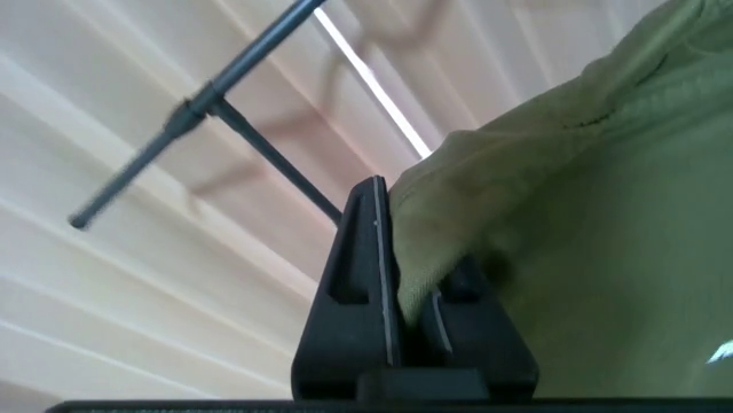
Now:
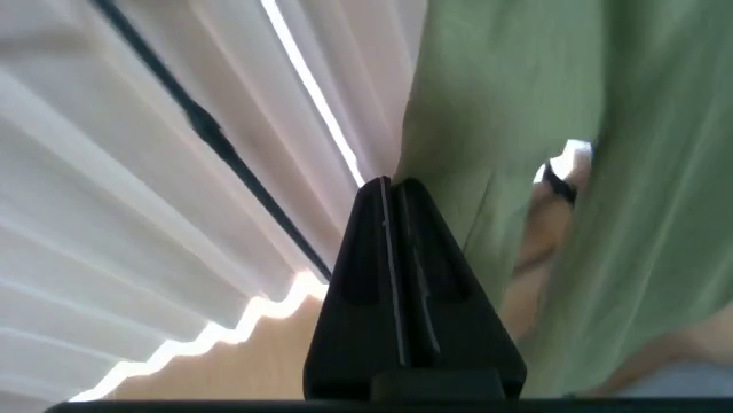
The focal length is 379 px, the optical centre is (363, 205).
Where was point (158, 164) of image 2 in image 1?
[314, 255]
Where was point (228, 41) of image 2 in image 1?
[363, 147]
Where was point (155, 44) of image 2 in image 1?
[307, 163]
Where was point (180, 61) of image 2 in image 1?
[326, 171]
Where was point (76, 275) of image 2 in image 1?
[257, 349]
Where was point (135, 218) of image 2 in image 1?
[298, 299]
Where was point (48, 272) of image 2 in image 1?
[238, 347]
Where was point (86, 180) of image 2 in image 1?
[262, 273]
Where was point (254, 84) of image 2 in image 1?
[388, 176]
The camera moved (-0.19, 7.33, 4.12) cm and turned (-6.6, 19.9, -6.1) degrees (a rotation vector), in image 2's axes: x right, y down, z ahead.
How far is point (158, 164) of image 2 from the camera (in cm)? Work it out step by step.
In image 1: (314, 255)
Lens distortion: small
Corrected for the turn = (314, 255) rotated by (6.6, -19.9, 6.1) degrees = (165, 200)
Parallax in y = 200 - 164 = 36 px
Pixels from centre = 200 - 205 = -5 px
Depth = (focal length · move down - pixels from centre · move ahead) / parallax = (379 · 7.33 - (-5) · 4.12) / 36 = (2778.07 - (-20.6)) / 36 = 2798.67 / 36 = 77.7 cm
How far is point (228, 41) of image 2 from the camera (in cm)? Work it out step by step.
In image 1: (363, 147)
Lens distortion: small
Corrected for the turn = (363, 147) rotated by (6.6, -19.9, 6.1) degrees = (234, 89)
Parallax in y = 89 - 41 = 48 px
Pixels from centre = 89 - 205 = -116 px
Depth = (focal length · move down - pixels from centre · move ahead) / parallax = (379 · 7.33 - (-116) · 4.12) / 48 = (2778.07 - (-477.92)) / 48 = 3255.99 / 48 = 67.8 cm
